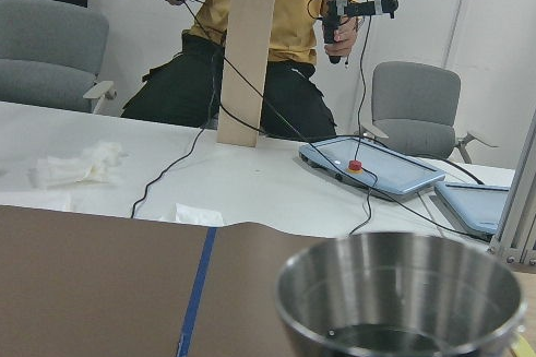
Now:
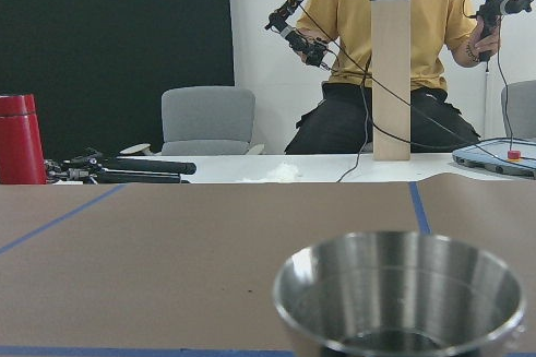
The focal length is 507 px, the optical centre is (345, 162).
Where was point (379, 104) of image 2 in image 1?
[228, 84]
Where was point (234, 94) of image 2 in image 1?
[83, 16]
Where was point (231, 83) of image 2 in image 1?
[84, 1]
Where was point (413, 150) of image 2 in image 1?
[261, 134]
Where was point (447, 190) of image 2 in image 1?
[243, 249]
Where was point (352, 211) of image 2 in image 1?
[118, 277]
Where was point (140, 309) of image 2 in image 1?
out of view
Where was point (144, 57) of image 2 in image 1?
out of view
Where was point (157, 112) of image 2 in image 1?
out of view
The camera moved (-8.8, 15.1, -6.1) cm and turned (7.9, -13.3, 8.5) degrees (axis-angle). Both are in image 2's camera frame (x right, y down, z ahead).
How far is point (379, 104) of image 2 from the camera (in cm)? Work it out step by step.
In image 1: (228, 84)
Lens distortion: small
With the camera's turn undone = (228, 84) rotated by (-7.9, 13.3, -8.5) degrees = (343, 165)
Parallax in y = 165 − 104 = 61 px
Pixels from centre = 165 − 162 = 3 px
Depth = (focal length × move down − pixels from centre × move ahead) ÷ parallax = (507 × 15.1 − 3 × (-6.1)) ÷ 61 = (7655.7 − (-18.3)) ÷ 61 = 7674 ÷ 61 = 125.8 cm
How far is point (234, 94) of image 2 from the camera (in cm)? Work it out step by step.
In image 1: (83, 16)
Lens distortion: small
With the camera's turn undone = (83, 16) rotated by (-7.9, 13.3, -8.5) degrees = (211, 126)
Parallax in y = 126 − 94 = 32 px
Pixels from centre = 126 − 162 = -36 px
Depth = (focal length × move down − pixels from centre × move ahead) ÷ parallax = (507 × 15.1 − (-36) × (-6.1)) ÷ 32 = (7655.7 − 219.6) ÷ 32 = 7436.1 ÷ 32 = 232.4 cm
